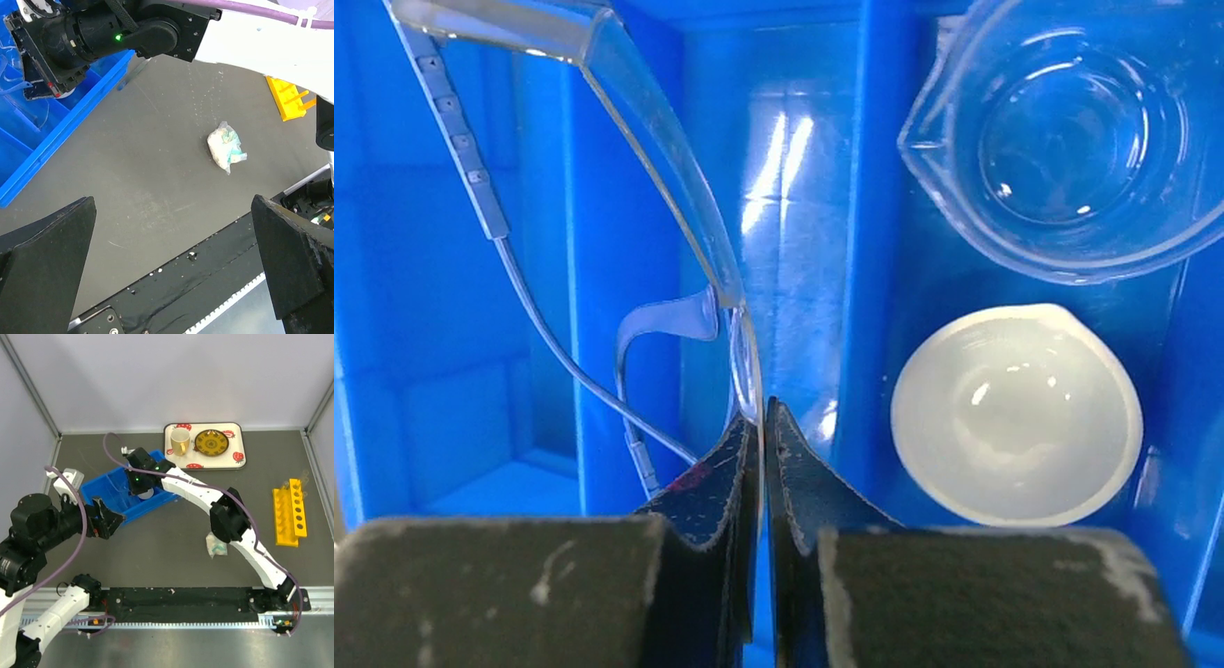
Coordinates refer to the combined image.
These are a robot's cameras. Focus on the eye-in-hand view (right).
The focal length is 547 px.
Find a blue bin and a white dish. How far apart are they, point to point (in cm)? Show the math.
Blue bin: at (877, 208), depth ≈ 14.6 cm
White dish: at (1016, 415), depth ≈ 15.0 cm
Offset across the image ≈ 6.8 cm
Depth offset = 15.0 − 14.6 = 0.4 cm
Distance = √(offset across the image² + depth offset²) = √(6.8² + 0.4²) = 6.8 cm
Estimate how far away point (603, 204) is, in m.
0.172
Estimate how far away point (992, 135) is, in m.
0.158
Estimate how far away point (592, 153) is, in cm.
16.5
